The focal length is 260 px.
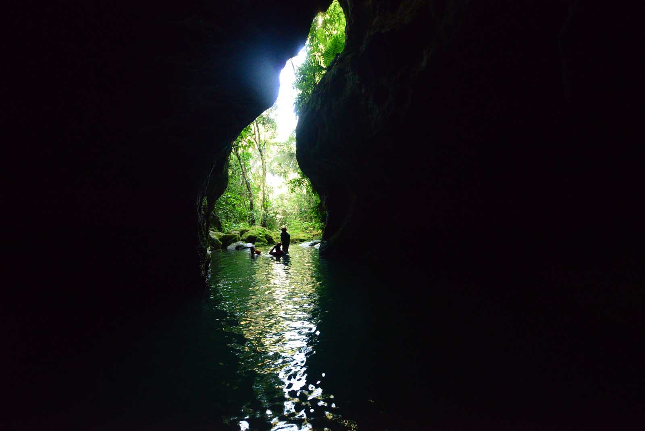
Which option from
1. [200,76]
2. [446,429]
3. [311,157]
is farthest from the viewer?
[311,157]

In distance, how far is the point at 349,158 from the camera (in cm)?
992

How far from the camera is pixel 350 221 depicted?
11.1 metres

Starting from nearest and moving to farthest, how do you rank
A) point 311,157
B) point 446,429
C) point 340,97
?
point 446,429 → point 340,97 → point 311,157

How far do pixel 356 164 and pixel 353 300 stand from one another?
5.96 metres

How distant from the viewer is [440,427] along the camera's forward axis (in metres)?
2.03

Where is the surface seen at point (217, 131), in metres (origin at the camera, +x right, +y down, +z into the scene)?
(-2.30, -1.83, 5.63)

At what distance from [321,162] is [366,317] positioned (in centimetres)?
820

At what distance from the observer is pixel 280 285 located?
6.69 metres

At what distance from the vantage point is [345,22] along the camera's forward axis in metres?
12.8

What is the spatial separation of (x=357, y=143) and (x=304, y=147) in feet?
11.2

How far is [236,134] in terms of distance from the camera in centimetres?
665

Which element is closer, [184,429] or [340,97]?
[184,429]

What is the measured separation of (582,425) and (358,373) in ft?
5.90

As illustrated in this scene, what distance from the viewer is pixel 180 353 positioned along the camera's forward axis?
323 centimetres

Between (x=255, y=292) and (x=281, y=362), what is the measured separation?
127 inches

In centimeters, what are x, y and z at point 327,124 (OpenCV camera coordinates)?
(19, -346, 977)

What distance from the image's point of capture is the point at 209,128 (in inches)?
213

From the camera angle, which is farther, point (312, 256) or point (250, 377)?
point (312, 256)

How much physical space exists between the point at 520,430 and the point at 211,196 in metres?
13.0

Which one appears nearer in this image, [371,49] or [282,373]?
[282,373]

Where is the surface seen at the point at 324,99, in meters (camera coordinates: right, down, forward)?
(0.08, -4.33, 9.67)

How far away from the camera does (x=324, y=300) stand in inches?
209
